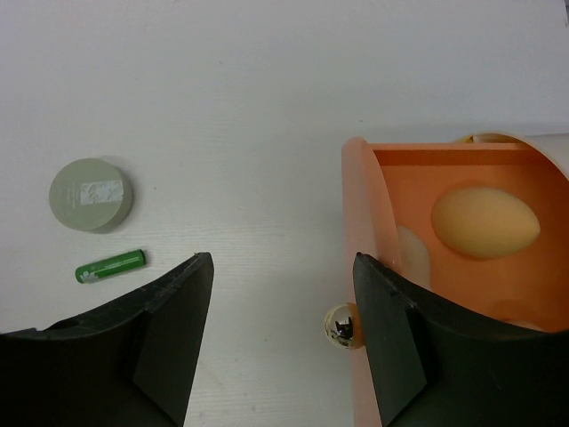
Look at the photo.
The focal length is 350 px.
Q1. Is the width of the green compact at pixel x=91, y=194 above 0.2 metres? Return a boolean.
A1. false

Q2. I need to know which of the orange drawer at pixel x=360, y=196 and the green tube at pixel x=108, y=265 is farther from the camera.
A2. green tube

Q3. If you measured from the camera, would the gold knob at pixel x=343, y=325 or the green compact at pixel x=91, y=194 be closer?
A3. gold knob

Q4. The peach sponge at pixel x=485, y=222 is how far from the camera (m)? Number only.
A4. 0.180

